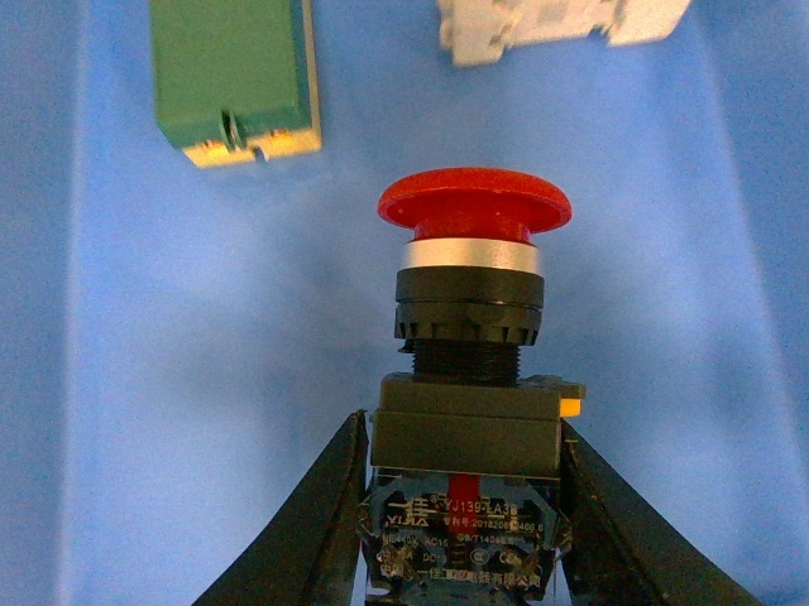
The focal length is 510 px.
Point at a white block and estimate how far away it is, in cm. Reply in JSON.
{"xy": [556, 19], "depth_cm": 15.4}
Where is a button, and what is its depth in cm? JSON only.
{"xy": [470, 317], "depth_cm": 8.3}
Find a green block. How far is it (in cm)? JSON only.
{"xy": [234, 75], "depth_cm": 14.0}
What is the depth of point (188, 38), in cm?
14.3
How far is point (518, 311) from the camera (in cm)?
8.5
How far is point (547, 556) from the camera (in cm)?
7.9
